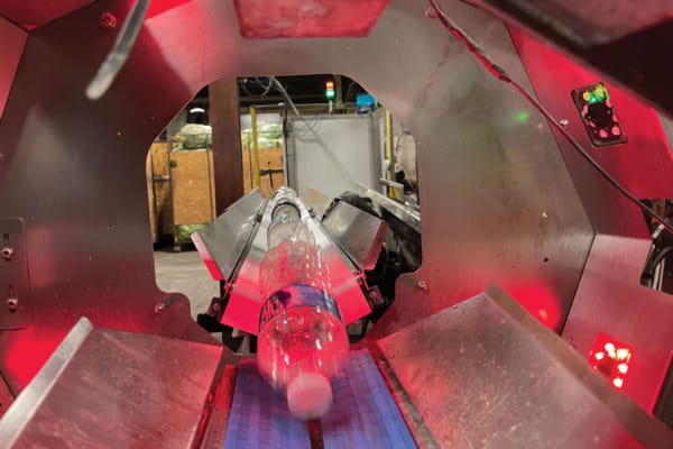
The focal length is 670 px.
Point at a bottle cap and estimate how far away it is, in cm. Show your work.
Location: (309, 395)
Opposite edges: (300, 418), (319, 374)
Span in pixels = sqrt((319 - 300)**2 + (418 - 374)**2) = 48 px
Real span ~ 2.9 cm
Depth = focal length * real span / span in pixels = 670 * 2.9 / 48 = 40.5 cm
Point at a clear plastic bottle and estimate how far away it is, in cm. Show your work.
Location: (297, 318)
Opposite edges: (284, 203), (311, 417)
Span in pixels = sqrt((311 - 284)**2 + (417 - 203)**2) = 216 px
Real span ~ 15.0 cm
Depth = focal length * real span / span in pixels = 670 * 15.0 / 216 = 46.5 cm
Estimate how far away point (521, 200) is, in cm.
50.8
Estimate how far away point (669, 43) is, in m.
0.28
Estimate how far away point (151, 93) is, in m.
0.50
